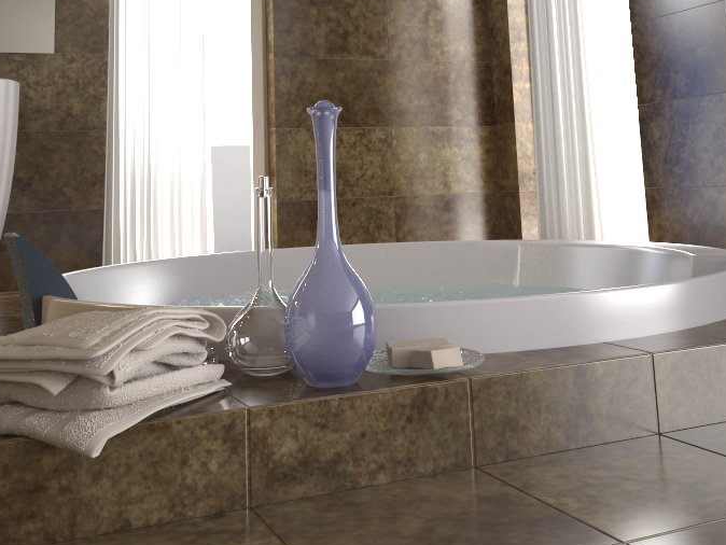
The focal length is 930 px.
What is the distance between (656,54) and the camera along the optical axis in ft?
12.6

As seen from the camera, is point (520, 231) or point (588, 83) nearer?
point (588, 83)

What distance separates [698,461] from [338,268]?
58 centimetres

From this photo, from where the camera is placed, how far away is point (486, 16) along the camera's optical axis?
16.6 ft

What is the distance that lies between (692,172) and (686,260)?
147cm

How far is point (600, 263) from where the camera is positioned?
288 centimetres

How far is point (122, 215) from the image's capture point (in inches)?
170

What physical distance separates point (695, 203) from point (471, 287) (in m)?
1.23

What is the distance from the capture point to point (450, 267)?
325 cm

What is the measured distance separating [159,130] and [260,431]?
327 cm

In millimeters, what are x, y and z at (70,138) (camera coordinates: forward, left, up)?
(4248, 1332, 599)

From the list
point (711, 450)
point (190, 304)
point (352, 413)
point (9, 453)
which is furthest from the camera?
point (190, 304)

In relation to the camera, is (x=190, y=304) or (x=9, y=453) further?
(x=190, y=304)

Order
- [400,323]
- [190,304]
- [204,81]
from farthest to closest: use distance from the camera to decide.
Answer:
[204,81], [190,304], [400,323]

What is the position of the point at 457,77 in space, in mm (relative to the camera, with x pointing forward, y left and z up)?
(4996, -515, 1042)

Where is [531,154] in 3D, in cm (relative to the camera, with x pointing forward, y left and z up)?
(497, -90, 61)

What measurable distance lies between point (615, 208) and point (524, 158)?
1.76 feet

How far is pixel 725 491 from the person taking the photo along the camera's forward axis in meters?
1.30

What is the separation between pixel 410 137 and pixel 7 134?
2.03 metres

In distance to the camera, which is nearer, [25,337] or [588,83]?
[25,337]

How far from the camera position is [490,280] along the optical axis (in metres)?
3.18

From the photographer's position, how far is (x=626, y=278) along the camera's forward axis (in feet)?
9.14

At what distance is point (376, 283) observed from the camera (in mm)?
3266
